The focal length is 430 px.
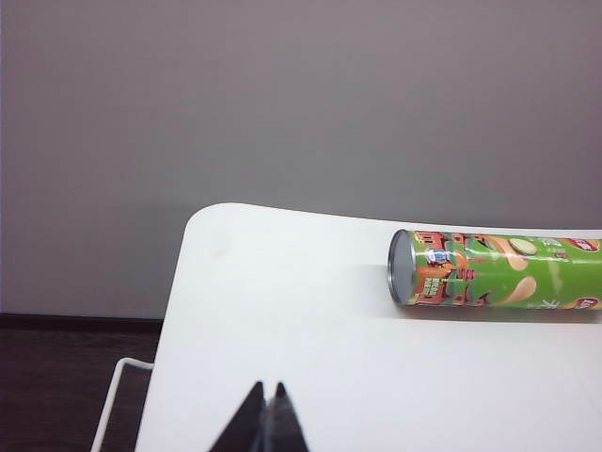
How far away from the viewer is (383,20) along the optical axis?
0.666m

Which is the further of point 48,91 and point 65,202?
point 65,202

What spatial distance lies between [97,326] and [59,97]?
602mm

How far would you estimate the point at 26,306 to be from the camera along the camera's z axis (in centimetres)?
102.4

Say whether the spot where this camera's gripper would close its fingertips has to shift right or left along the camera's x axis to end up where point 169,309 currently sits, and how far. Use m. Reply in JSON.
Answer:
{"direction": "left", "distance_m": 0.104}

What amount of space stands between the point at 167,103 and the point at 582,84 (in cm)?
72.1

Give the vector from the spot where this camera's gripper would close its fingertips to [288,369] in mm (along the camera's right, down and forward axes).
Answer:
(-6, 68, 224)

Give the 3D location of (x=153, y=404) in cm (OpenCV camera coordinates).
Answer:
(-10.3, 11.7, 28.4)

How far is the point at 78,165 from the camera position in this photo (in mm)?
798

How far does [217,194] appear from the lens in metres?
0.857

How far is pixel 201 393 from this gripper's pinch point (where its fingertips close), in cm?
22.3

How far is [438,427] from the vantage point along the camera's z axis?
0.298m

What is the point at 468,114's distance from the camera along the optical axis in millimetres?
776

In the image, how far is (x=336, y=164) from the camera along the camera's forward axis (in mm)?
828

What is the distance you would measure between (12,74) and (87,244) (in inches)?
14.30

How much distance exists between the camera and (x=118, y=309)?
1047 mm

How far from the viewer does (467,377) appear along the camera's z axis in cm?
33.5

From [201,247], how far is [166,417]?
0.171 m

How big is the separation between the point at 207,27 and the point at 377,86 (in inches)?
11.45

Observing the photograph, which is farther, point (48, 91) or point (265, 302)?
point (48, 91)

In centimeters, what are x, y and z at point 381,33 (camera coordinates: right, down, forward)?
(11.5, -30.6, 67.8)

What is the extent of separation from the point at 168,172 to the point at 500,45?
623mm

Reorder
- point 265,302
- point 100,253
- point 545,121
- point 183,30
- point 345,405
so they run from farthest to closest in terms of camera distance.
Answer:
1. point 100,253
2. point 545,121
3. point 183,30
4. point 265,302
5. point 345,405

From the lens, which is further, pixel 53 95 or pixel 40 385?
pixel 40 385

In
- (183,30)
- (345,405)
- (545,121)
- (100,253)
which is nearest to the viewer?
(345,405)

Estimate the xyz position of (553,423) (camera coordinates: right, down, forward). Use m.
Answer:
(0.177, 0.142, 0.310)

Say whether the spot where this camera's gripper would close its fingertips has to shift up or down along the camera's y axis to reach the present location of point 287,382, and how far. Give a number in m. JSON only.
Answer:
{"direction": "down", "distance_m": 0.075}
